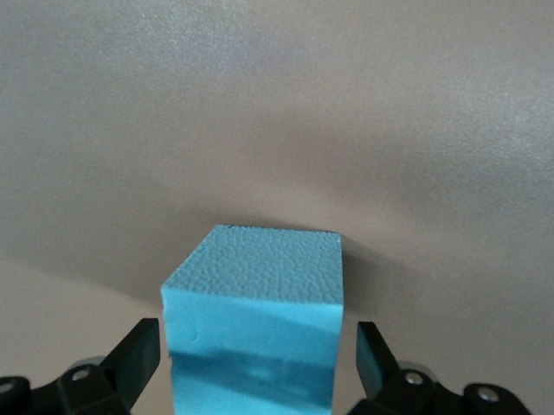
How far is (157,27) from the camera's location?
0.442 feet

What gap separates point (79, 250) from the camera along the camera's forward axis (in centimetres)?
17.8

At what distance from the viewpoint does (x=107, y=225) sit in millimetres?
170

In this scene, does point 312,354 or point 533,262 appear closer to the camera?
point 312,354

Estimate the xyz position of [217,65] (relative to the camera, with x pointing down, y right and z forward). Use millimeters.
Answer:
(-60, -25, 137)

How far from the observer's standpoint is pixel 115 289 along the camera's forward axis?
7.24 inches

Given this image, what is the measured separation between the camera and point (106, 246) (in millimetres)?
175

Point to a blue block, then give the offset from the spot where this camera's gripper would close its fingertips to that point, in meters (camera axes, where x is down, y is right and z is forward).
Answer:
(256, 286), offset (-0.037, 0.003, -0.052)

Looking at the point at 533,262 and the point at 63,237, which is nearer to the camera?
the point at 533,262

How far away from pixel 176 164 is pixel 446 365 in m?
0.168

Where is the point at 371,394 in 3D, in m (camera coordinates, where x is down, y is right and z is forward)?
(0.066, 0.033, 0.120)

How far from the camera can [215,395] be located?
0.395 ft

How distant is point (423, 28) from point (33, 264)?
0.223 meters

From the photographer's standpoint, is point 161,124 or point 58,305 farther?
point 58,305

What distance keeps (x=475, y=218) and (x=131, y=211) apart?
15.9 cm

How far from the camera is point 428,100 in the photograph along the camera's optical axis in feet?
0.427

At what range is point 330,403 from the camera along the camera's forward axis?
116 millimetres

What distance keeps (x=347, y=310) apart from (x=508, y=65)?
12.4 centimetres
